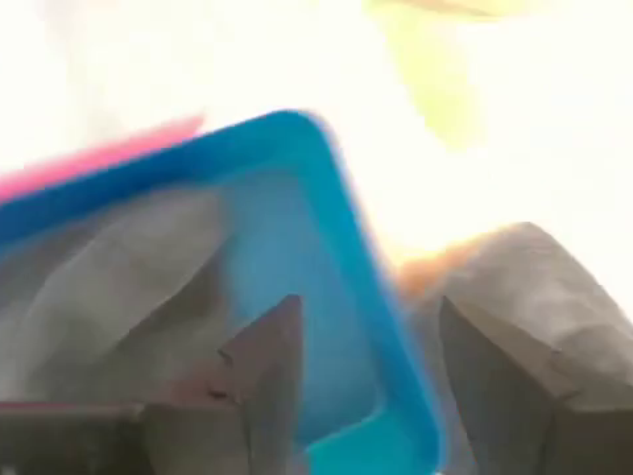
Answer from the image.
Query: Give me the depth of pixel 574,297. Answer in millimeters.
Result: 261
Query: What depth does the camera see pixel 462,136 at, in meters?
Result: 0.280
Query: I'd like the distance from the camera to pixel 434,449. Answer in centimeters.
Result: 20.4
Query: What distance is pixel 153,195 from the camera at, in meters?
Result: 0.224
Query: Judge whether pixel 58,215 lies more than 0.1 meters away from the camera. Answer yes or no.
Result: Yes.
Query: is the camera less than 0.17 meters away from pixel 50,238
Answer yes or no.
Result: No.
